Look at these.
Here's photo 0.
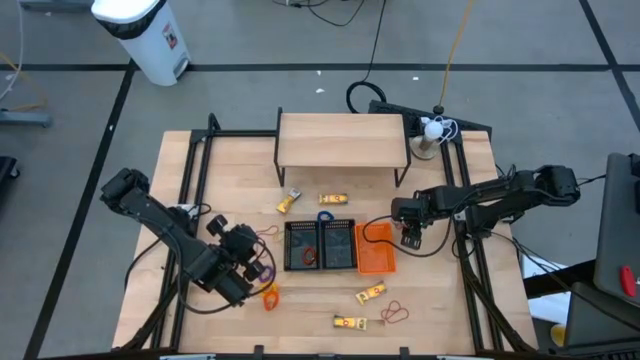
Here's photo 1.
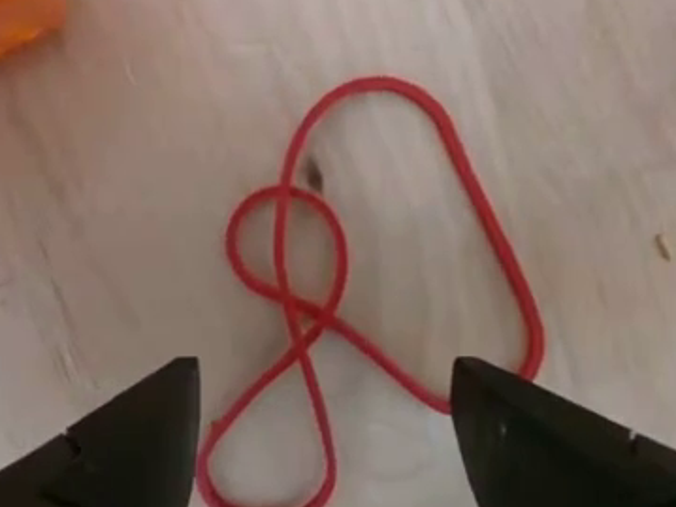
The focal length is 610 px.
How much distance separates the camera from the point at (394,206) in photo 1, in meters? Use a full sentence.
The camera sees the point at (394,206) in photo 1 at a depth of 0.116 m.
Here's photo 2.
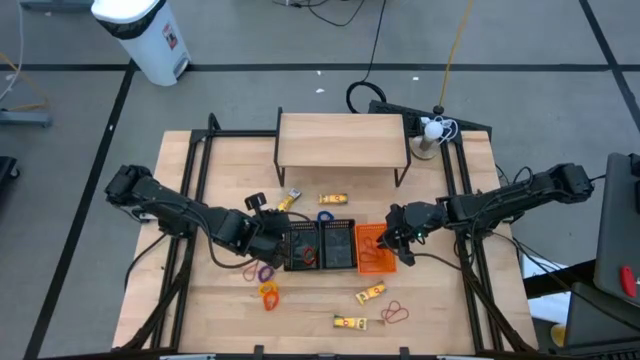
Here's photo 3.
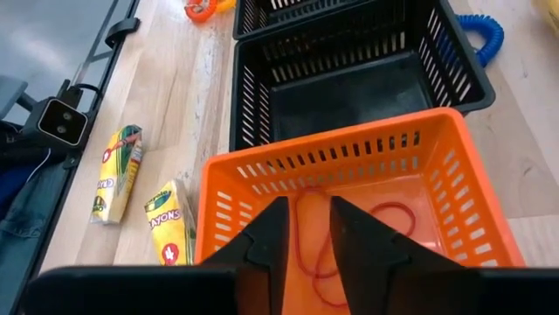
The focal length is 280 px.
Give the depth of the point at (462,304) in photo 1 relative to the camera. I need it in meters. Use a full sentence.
From the lens, the point at (462,304) in photo 1 is about 0.121 m away.
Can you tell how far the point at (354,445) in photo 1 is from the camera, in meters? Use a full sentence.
Judging by eye, the point at (354,445) in photo 1 is 0.123 m from the camera.
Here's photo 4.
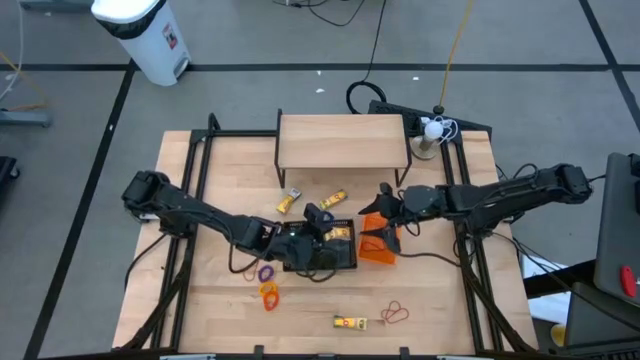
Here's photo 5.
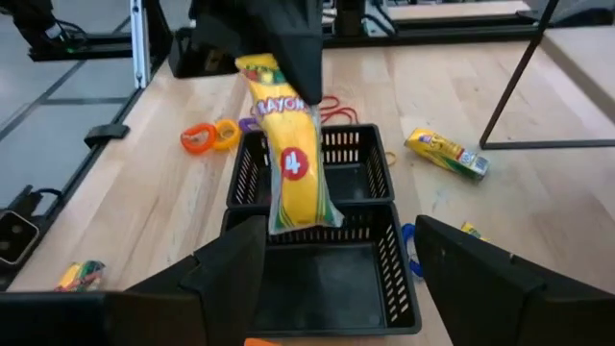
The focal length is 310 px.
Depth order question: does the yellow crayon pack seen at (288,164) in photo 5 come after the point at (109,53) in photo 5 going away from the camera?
no
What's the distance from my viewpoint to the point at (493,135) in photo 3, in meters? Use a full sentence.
Looking through the camera, the point at (493,135) in photo 3 is about 0.189 m away.
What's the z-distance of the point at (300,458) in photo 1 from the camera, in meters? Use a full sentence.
The point at (300,458) in photo 1 sits 0.122 m from the camera.
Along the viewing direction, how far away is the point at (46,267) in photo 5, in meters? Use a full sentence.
The camera is separated from the point at (46,267) in photo 5 by 0.319 m.
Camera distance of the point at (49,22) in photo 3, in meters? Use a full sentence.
The distance from the camera to the point at (49,22) in photo 3 is 2.675 m.
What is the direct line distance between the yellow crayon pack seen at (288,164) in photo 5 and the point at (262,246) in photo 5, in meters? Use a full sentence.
Between the yellow crayon pack seen at (288,164) in photo 5 and the point at (262,246) in photo 5, the distance is 0.056 m.
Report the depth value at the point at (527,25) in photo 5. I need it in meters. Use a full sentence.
Seen from the camera, the point at (527,25) in photo 5 lies at a depth of 0.565 m.
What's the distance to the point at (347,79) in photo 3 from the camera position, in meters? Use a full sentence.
The estimated depth of the point at (347,79) in photo 3 from the camera is 0.249 m.
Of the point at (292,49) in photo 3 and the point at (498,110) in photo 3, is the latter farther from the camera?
no
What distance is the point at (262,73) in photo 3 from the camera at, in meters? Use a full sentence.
From the lens, the point at (262,73) in photo 3 is about 0.258 m away.
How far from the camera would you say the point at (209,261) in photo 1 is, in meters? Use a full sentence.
The camera sees the point at (209,261) in photo 1 at a depth of 0.113 m.
